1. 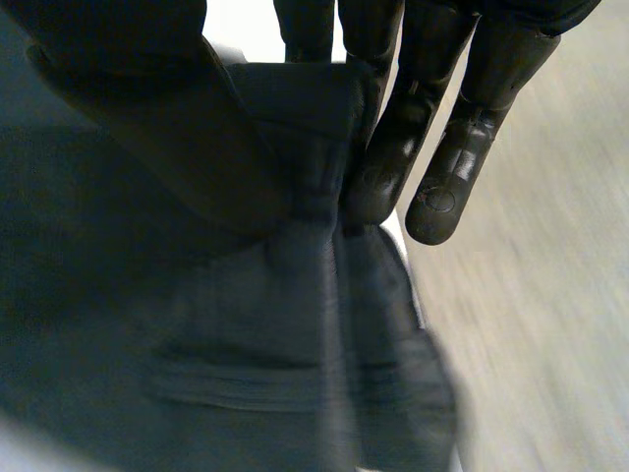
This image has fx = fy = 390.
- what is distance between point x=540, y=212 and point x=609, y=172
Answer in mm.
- About 100 millimetres.
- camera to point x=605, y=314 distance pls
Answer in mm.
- About 516 millimetres.
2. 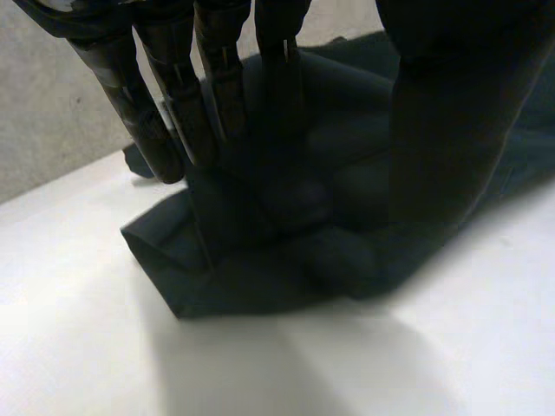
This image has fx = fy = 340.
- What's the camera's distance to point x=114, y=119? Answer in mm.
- About 596 millimetres.
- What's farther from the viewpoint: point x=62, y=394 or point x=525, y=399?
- Point x=62, y=394.
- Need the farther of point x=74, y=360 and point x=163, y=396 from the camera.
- Point x=74, y=360.
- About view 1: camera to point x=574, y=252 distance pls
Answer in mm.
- About 546 millimetres.
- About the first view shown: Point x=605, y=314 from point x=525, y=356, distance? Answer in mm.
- About 118 millimetres.
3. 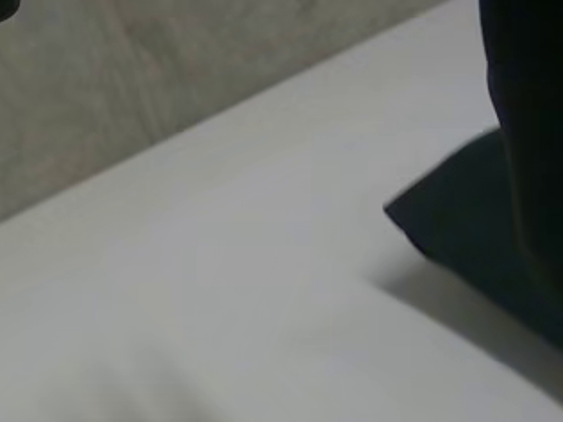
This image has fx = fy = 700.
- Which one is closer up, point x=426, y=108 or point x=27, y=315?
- Point x=27, y=315.
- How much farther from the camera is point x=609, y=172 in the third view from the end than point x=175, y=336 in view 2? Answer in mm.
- 356 millimetres.
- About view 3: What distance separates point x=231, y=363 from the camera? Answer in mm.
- About 350 millimetres.
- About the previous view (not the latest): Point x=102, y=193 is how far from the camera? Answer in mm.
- About 423 millimetres.
